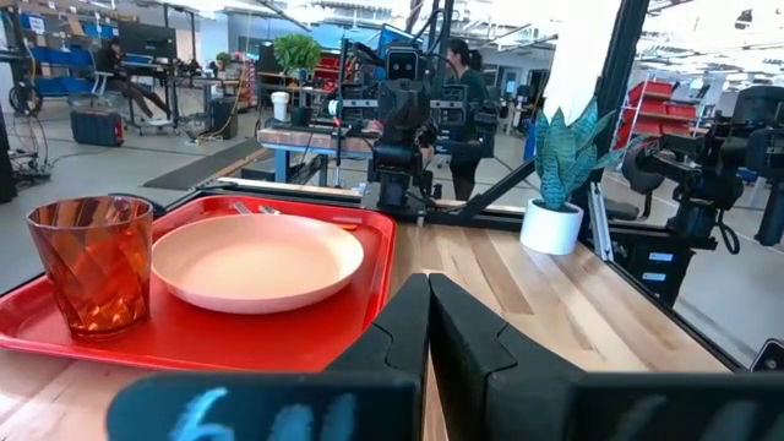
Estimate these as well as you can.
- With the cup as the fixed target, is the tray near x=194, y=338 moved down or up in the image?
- Up.
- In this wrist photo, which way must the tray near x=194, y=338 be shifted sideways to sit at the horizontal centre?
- Right.
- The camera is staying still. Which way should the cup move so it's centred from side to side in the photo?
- Right.
